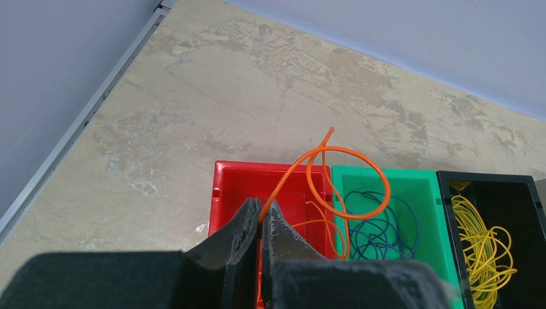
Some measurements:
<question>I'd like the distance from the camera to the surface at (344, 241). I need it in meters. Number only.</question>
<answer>0.263</answer>
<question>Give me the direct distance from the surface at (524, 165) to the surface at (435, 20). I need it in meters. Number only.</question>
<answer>0.258</answer>
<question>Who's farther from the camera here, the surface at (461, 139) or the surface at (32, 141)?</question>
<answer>surface at (461, 139)</answer>
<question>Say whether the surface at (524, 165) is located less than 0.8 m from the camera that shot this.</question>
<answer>Yep.</answer>
